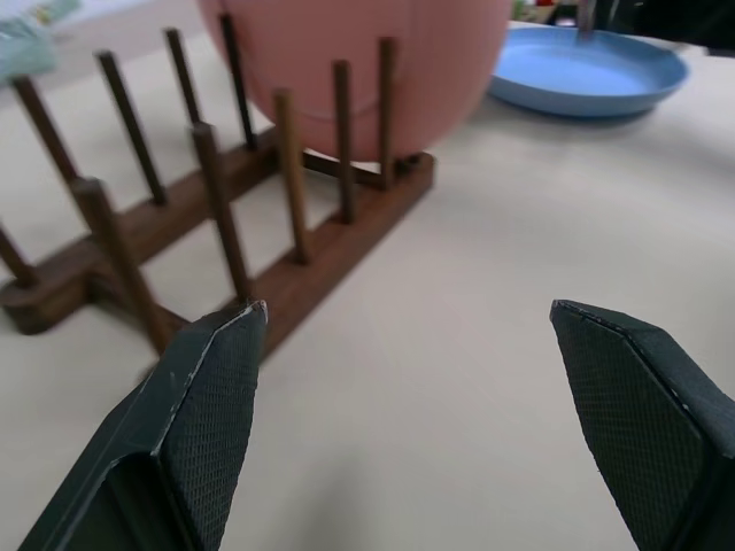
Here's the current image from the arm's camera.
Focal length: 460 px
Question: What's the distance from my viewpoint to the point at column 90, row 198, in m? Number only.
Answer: 0.111

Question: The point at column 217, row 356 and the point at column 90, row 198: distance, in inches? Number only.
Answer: 2.6

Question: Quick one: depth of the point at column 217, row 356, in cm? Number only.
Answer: 7.4

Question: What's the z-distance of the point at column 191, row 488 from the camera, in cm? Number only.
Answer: 6.3

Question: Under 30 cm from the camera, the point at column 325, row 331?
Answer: yes

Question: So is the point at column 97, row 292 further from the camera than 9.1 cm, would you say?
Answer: yes

